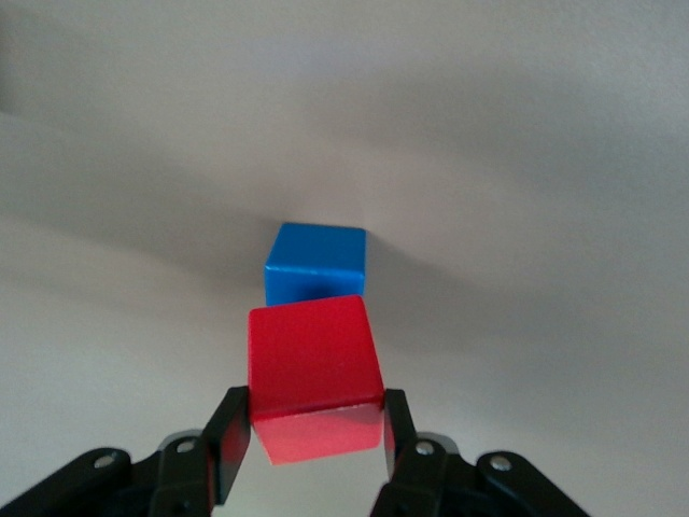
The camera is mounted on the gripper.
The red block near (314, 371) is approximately 1.9 inches in width.
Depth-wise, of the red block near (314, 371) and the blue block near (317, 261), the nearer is the red block.
